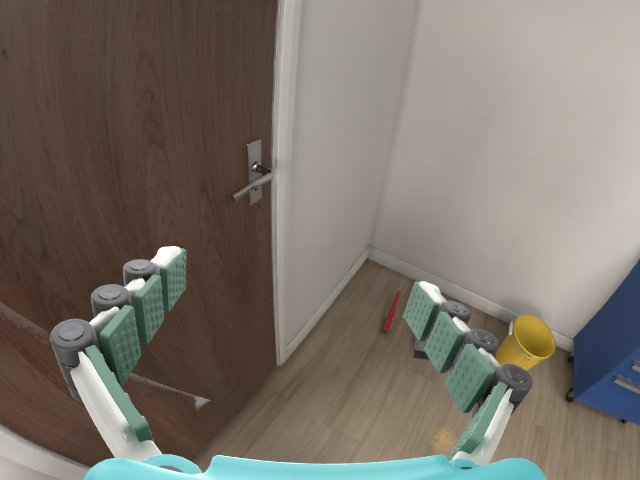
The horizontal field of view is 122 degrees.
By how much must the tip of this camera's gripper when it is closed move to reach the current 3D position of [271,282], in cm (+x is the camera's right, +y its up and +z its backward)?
(-14.3, -11.0, -78.3)

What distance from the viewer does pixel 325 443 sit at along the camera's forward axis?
104.9 centimetres

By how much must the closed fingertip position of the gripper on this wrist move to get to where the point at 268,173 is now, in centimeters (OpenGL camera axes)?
(-9.4, 15.7, -44.3)

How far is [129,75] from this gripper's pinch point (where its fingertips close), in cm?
37.7

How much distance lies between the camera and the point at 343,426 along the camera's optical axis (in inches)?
43.86

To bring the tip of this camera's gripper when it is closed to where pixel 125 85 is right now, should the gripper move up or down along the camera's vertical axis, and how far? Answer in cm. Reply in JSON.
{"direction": "up", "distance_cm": 22.9}

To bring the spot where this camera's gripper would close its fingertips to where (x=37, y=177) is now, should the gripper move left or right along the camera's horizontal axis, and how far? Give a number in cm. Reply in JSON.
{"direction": "left", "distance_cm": 33.4}

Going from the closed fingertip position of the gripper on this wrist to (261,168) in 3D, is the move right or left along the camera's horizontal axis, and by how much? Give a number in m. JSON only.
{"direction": "left", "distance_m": 0.113}

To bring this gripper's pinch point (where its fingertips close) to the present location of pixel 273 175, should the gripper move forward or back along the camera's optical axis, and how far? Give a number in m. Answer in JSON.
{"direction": "forward", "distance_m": 0.450}

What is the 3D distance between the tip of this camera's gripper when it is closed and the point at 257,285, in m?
0.740

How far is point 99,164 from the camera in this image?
32.3 centimetres

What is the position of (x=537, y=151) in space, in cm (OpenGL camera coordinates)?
(98.7, 40.2, -107.7)

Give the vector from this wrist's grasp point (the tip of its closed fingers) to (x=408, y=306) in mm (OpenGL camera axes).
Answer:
(57, -12, -6)

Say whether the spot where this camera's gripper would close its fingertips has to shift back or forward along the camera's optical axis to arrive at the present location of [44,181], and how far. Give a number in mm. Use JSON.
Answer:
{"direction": "forward", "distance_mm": 109}

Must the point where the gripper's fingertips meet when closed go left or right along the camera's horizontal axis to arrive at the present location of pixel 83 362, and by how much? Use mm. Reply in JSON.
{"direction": "left", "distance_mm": 52}

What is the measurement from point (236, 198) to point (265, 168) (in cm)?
11.4

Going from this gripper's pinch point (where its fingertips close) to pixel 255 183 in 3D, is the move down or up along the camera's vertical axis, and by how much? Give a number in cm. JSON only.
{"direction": "up", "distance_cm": 13.1}

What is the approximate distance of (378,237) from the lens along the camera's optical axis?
6.041 feet
